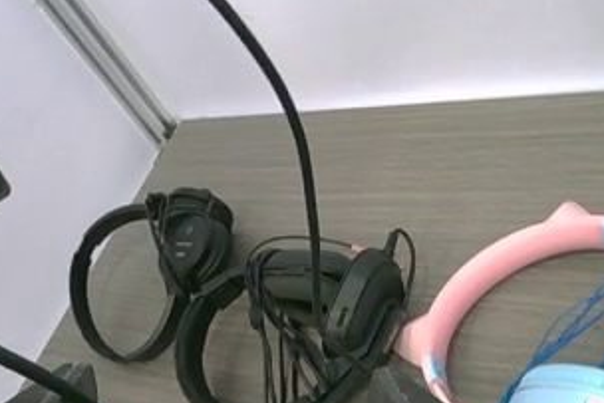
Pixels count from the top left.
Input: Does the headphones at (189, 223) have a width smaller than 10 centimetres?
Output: no
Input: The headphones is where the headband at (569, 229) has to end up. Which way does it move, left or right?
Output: left
